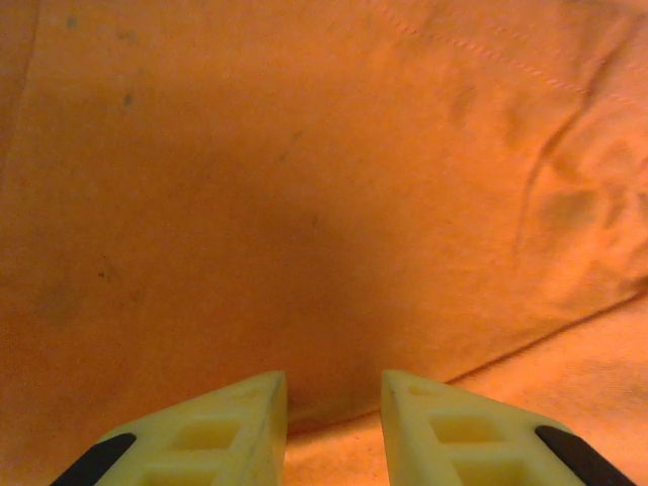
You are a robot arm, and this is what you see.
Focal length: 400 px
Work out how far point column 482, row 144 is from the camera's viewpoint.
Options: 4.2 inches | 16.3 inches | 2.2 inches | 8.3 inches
4.2 inches
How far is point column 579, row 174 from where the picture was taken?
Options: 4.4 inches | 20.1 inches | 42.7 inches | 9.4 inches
4.4 inches
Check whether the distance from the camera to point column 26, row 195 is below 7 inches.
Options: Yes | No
Yes
